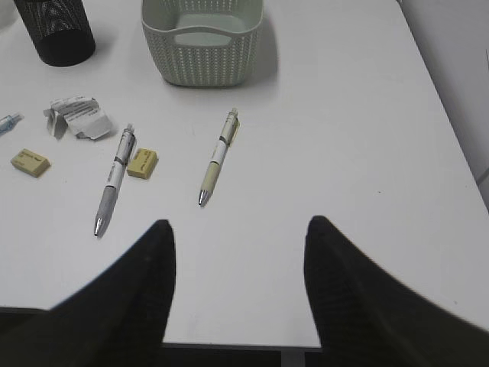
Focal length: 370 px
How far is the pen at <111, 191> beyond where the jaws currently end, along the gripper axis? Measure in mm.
Roughly 245 millimetres.

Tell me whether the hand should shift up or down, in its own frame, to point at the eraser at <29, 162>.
It's down in the gripper's frame.

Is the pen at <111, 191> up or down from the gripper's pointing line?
You'd move down.

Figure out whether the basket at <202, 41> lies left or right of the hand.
It's left for the basket at <202, 41>.

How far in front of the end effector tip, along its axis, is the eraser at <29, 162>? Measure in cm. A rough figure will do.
Estimated 27 centimetres.

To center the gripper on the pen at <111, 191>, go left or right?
Left.

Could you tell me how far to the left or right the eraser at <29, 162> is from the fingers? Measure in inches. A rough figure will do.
Approximately 9 inches to the left.

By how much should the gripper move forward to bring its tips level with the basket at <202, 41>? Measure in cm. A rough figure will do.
Close to 39 centimetres.

